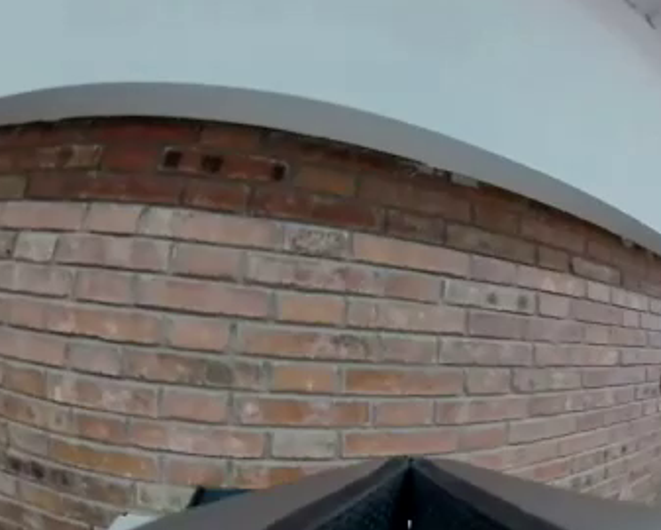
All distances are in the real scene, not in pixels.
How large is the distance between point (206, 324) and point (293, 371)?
0.164m

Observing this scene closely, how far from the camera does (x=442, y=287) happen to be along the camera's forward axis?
54.5 centimetres

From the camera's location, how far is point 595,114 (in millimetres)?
521

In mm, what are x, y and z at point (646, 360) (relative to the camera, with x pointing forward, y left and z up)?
(575, -995, -275)

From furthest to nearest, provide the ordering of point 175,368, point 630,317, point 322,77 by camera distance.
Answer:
point 630,317 → point 175,368 → point 322,77

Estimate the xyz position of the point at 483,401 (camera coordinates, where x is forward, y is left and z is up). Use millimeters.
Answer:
(505, -304, -277)

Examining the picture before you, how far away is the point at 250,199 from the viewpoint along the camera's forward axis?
21.38 inches

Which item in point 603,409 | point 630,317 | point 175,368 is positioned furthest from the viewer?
point 630,317

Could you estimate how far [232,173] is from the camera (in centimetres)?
54.9

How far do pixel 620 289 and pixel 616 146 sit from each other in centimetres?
41.8

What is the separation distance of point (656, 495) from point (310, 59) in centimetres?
173.9

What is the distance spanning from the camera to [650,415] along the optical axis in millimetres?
539

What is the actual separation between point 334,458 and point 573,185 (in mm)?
703

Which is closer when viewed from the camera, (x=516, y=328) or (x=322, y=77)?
(x=322, y=77)

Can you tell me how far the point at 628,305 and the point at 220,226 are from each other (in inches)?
42.57

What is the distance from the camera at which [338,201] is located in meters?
0.558

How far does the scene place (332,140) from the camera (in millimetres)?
579

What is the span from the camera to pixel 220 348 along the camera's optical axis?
19.23 inches

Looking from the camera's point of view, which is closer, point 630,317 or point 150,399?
point 150,399

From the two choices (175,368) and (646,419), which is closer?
(175,368)

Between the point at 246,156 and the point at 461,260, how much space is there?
18.08 inches

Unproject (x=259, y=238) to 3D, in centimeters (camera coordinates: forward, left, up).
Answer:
(53.1, 12.3, 4.7)

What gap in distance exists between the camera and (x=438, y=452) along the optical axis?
1.559 feet
